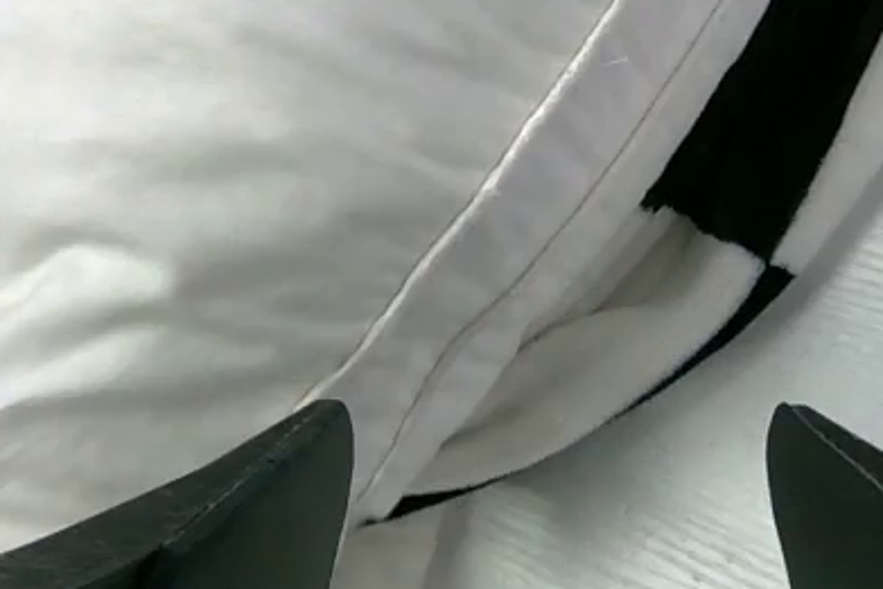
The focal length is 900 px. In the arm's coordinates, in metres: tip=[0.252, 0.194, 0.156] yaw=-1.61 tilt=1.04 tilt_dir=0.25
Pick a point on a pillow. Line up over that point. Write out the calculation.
Pillow: pixel (229, 95)
Where the gripper would land: (758, 419)
Offset right in the picture ~ -0.065 m
Offset up in the picture ~ 0.064 m
Picture right, in the arm's axes = (cos(yaw), sin(yaw)) = (cos(-1.61), sin(-1.61)) = (-0.039, -0.999)
Picture up, in the arm's axes = (-sin(yaw), cos(yaw)) = (0.999, -0.039)
Move = offset right * picture right + offset up * picture up = -0.065 * (-0.039, -0.999) + 0.064 * (0.999, -0.039) = (0.066, 0.062) m
Target = tip + move = (0.252, 0.194) + (0.066, 0.062) = (0.318, 0.256) m
Length of the move = sqrt(0.066**2 + 0.062**2) = 0.091 m
Already lined up (within 0.02 m)? 0.091 >= 0.02, so no
